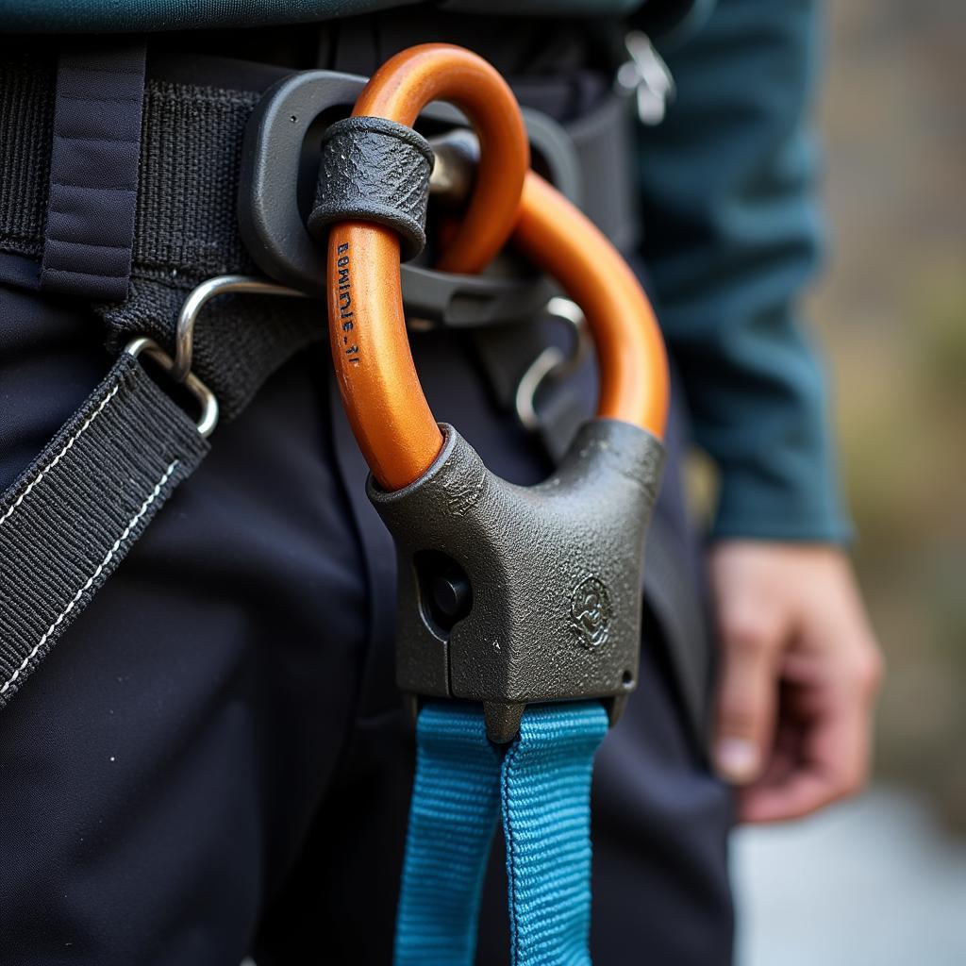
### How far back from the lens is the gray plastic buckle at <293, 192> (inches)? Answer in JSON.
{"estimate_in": 15.3}

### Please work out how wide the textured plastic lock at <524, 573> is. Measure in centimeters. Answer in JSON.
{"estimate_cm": 7.0}

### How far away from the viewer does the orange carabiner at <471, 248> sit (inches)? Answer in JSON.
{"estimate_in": 16.5}

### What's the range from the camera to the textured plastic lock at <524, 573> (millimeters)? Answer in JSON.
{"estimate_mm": 380}

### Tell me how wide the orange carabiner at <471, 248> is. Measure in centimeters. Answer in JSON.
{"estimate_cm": 6.7}

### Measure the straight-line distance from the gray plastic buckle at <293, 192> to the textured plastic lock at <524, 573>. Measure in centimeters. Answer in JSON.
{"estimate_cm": 9.9}

